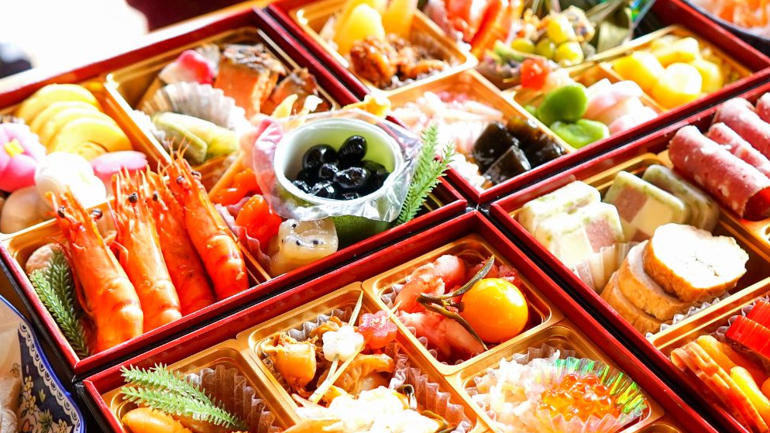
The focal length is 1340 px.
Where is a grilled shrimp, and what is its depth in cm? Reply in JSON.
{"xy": [97, 275], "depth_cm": 56.6}
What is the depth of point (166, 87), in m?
0.69
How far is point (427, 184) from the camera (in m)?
0.59
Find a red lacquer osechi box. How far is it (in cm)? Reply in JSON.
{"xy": [120, 104], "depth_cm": 67.5}
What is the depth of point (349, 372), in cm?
54.5
